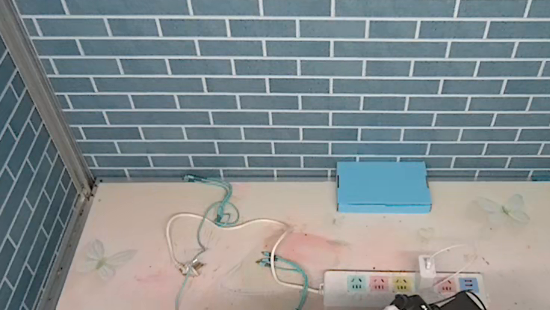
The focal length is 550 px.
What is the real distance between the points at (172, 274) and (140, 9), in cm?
48.9
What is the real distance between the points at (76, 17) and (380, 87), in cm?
57.0
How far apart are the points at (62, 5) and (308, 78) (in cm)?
45.0
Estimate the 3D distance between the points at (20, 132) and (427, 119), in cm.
80.0
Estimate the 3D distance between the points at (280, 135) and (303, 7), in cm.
29.1
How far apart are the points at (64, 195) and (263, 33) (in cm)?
57.9
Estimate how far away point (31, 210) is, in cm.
107.0
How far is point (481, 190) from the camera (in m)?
1.26
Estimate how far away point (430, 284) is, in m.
1.01
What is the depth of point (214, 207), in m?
1.19
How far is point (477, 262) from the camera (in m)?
1.10
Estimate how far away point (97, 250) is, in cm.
112.0
